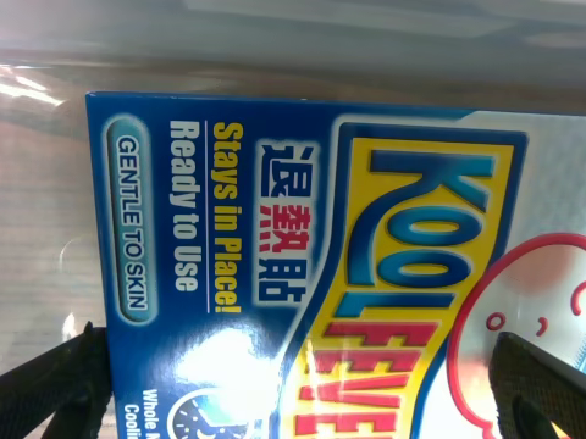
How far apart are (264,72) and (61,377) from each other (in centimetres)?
8.5

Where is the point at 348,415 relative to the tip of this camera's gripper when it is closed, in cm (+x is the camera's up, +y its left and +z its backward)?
(-1.4, -1.2, -0.2)

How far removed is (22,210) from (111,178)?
2.19 inches

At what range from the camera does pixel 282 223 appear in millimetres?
82

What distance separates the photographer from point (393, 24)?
10.6 cm

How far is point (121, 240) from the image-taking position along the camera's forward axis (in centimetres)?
8.1

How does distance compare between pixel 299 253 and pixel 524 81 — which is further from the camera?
pixel 524 81

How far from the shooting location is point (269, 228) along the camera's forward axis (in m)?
0.082

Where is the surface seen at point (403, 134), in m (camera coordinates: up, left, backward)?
(0.017, -0.022, -0.078)

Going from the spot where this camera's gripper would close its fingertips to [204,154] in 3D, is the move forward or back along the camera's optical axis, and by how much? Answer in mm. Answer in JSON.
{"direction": "back", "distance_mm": 18}

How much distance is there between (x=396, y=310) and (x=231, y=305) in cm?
3.7

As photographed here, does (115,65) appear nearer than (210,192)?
No

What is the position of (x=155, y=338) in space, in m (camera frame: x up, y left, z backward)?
(-0.026, 0.030, -0.088)

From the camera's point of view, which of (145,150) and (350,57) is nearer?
(145,150)

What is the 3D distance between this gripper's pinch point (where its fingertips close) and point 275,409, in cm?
1.3

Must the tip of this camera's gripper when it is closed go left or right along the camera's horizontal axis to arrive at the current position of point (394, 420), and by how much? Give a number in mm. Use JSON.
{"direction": "right", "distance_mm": 24}

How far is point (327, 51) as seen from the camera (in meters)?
0.107

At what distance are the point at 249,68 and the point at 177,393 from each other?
0.084 meters

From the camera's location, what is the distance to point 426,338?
92mm

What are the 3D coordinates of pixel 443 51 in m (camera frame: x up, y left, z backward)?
(0.046, -0.042, -0.108)

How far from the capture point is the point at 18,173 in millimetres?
111

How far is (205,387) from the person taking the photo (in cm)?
9.2

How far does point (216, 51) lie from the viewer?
10.5 cm

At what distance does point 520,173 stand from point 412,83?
0.140ft

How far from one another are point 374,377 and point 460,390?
23mm
